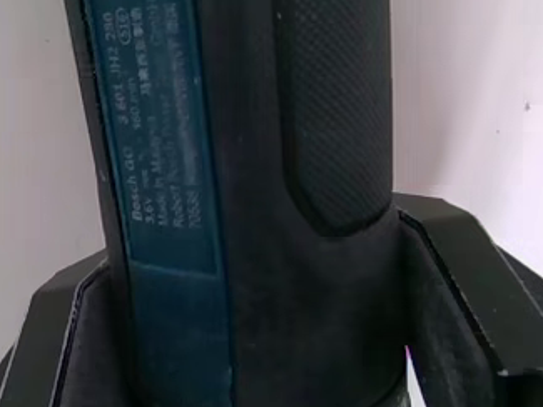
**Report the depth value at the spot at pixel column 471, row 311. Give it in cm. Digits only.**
6.7

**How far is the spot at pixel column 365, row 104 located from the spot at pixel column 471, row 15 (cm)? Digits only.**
3.9

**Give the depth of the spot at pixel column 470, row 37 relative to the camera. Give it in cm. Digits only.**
10.1

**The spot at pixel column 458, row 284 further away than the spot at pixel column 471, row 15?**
No

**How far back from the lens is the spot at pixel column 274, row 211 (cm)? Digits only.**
6.9

